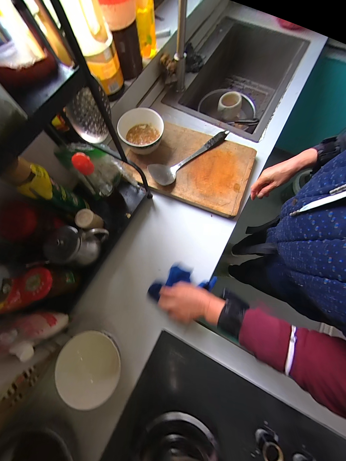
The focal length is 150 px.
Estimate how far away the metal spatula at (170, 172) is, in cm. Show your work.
Edge pixels: (147, 170), (229, 132)
Physical span ≈ 32.1 cm
Apparent span = sqrt((229 - 147)^2 + (170 - 132)^2) = 90 px
Depth = focal length * physical span / apparent span = 150 * 32.1 / 90 = 53.5 cm
